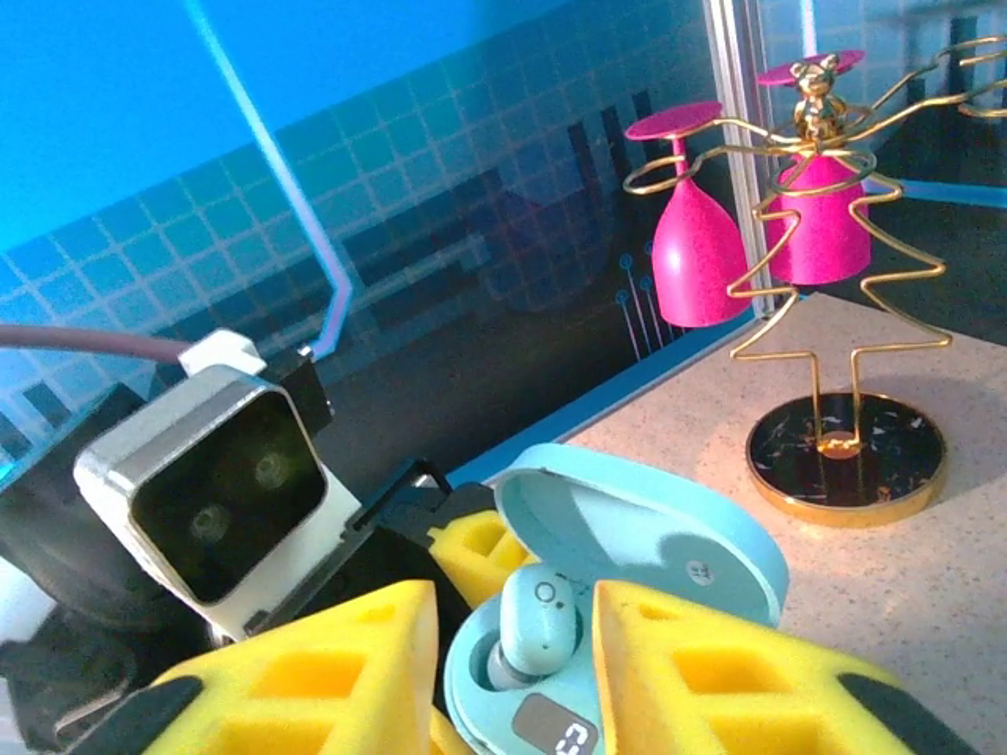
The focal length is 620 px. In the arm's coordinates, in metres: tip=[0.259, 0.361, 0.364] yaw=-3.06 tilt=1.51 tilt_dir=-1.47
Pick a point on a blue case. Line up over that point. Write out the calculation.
Blue case: pixel (600, 515)
Going straight down, the gripper lands at: (578, 742)
Offset right in the image ≈ 0.013 m
Offset up in the image ≈ 0.030 m
Image right, in the arm's axes = (cos(yaw), sin(yaw)) = (cos(-3.06), sin(-3.06)) = (-0.997, -0.082)
Image up, in the arm's axes = (-sin(yaw), cos(yaw)) = (0.082, -0.997)
Move = offset right × image right + offset up × image up = 0.013 × (-0.997, -0.082) + 0.030 × (0.082, -0.997) = (-0.011, -0.031) m
New position = tip + move = (0.259, 0.361) + (-0.011, -0.031) = (0.248, 0.330) m
Distance to move = √((-0.011)² + (-0.031)²) = 0.033 m
Lined up to begin with (within 0.02 m)? 0.033 ≥ 0.02, so no
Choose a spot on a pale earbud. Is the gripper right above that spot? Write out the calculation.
Pale earbud: pixel (537, 645)
Going straight down, the gripper lands at: (578, 742)
Offset right in the image ≈ -0.004 m
Offset up in the image ≈ 0.012 m
Image right, in the arm's axes = (cos(yaw), sin(yaw)) = (cos(-3.06), sin(-3.06)) = (-0.997, -0.082)
Image up, in the arm's axes = (-sin(yaw), cos(yaw)) = (0.082, -0.997)
Move = offset right × image right + offset up × image up = -0.004 × (-0.997, -0.082) + 0.012 × (0.082, -0.997) = (0.005, -0.012) m
New position = tip + move = (0.259, 0.361) + (0.005, -0.012) = (0.264, 0.349) m
Distance to move = √(0.005² + (-0.012)²) = 0.013 m
Lined up (within 0.02 m)? 0.013 < 0.02, so yes
